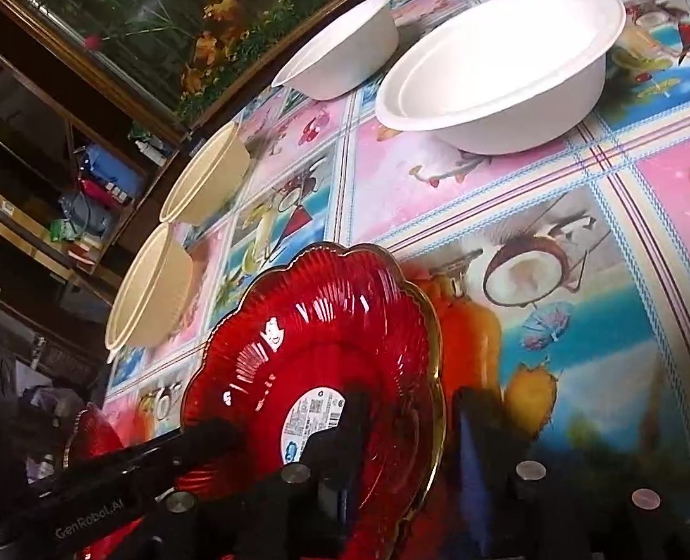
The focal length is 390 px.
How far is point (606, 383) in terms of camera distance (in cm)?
9.1

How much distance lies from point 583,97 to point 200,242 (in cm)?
38.2

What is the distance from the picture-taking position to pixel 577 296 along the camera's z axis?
0.112 meters

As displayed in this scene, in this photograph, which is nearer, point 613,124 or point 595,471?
point 595,471

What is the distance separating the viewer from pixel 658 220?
0.101 meters

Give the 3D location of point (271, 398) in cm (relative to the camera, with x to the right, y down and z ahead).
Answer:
(-3.8, 5.9, 18.8)

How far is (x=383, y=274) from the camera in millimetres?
143

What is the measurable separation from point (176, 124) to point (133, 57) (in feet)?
1.228

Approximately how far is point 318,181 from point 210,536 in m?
0.251

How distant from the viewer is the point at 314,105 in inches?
15.55

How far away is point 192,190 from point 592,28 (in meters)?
0.366

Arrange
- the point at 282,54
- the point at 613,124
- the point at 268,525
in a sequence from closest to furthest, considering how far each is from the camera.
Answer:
the point at 268,525 < the point at 613,124 < the point at 282,54

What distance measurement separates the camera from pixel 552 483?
0.209ft

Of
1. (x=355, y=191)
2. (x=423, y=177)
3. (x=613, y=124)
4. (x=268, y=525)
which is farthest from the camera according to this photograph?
(x=355, y=191)

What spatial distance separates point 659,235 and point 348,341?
0.128 meters

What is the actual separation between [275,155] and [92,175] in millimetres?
1829

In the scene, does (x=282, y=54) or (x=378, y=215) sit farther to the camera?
(x=282, y=54)

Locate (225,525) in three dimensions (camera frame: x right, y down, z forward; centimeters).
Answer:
(-2.8, 5.1, 6.8)

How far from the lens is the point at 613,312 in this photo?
10.0 cm

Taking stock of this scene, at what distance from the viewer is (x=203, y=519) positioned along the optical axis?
0.067m

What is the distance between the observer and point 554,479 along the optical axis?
64 millimetres

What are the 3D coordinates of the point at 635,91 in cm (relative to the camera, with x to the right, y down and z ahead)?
(13.2, -9.4, 13.0)

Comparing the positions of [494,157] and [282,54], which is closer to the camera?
[494,157]
